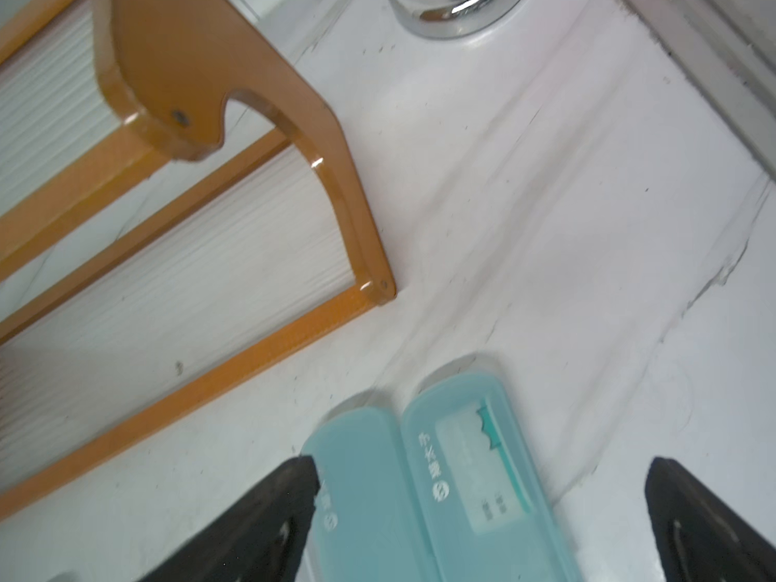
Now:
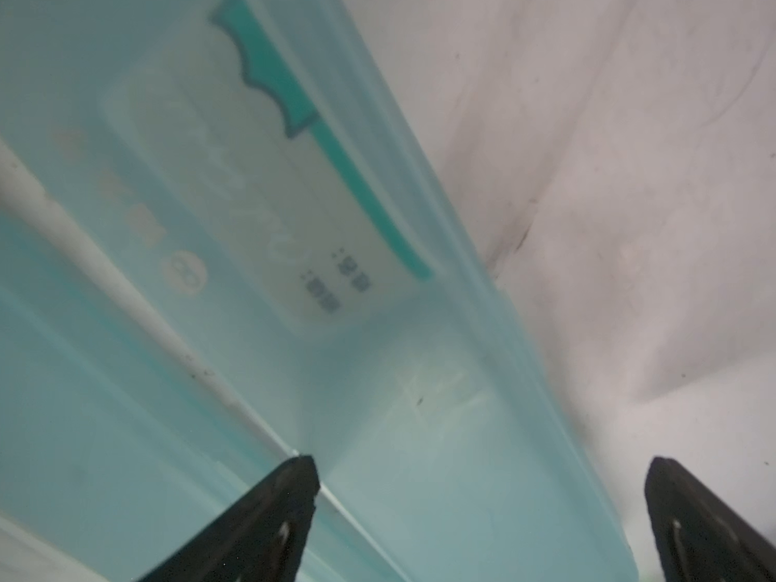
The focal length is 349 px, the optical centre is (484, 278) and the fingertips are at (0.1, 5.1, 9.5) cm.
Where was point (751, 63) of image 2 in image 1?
[687, 414]
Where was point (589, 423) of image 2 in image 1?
out of view
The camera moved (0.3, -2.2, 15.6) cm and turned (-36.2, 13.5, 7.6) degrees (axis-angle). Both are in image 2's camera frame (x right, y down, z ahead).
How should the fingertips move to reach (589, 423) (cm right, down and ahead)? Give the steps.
Same point in image 1: out of view, so can't triangulate
Estimated depth ≈ 11.3 cm
Right of the camera ≈ 3.4 cm
Down from the camera ≈ 4.4 cm
From the fingertips = (right, down, depth) − fingertips = (3.4, 4.4, 11.3) − (0.1, 5.1, 9.5) = (3.3, -0.7, 1.8) cm
Would the fingertips close on that exact spot? no
